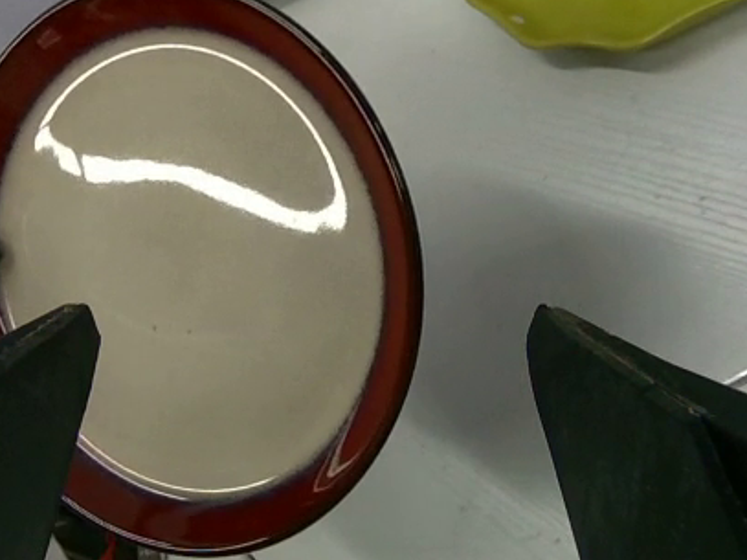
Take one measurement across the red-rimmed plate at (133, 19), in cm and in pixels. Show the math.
Actual span: about 19.6 cm
Edges: (30, 28), (348, 491)
Span in pixels = sqrt((348 - 30)^2 + (491 - 28)^2) = 562 px
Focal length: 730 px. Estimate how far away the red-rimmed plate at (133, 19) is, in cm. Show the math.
Depth = focal length * actual span / span in pixels = 730 * 19.6 / 562 = 25.5 cm
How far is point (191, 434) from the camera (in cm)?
26.1
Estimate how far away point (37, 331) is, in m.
0.127
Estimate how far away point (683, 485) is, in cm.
8.5
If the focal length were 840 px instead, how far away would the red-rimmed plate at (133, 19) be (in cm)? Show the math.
Depth = focal length * actual span / span in pixels = 840 * 19.6 / 562 = 29.3 cm
